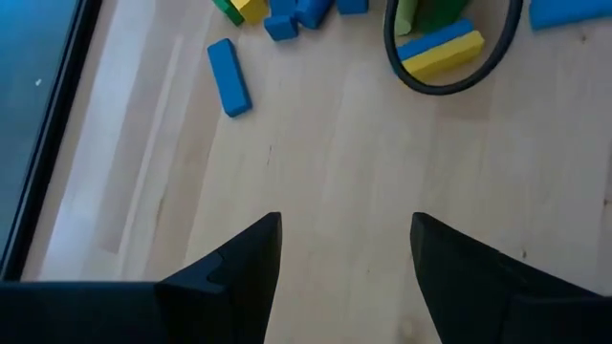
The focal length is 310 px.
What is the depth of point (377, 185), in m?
0.303
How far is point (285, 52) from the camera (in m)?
0.352
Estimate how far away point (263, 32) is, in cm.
36.3
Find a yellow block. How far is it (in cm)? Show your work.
Pixel: (457, 52)
Opposite edges: (409, 71), (483, 41)
Size in pixels = √((483 - 409)² + (71 - 41)²) = 80 px
Physical size ≈ 6.8 cm
Depth = focal length × physical size / size in pixels = 310 × 6.8 / 80 = 26.4 cm
